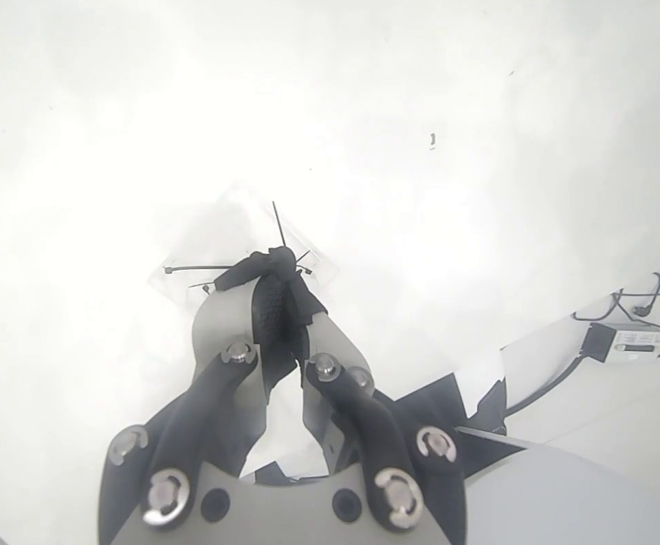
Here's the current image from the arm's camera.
The power adapter @ (638, 341) sits deeper in the scene than pixel (399, 468), by one thousand two hundred fifteen millimetres.
The range from the camera to pixel (651, 294) is one thousand three hundred thirty-nine millimetres.
From the viewpoint of this photo, pixel (42, 76) is one hundred seventy-five millimetres away.
The distance from the camera to pixel (462, 84) is two hundred fifty-six millimetres.
From the viewpoint of this photo, pixel (478, 490) is two hundred ninety-six millimetres away.
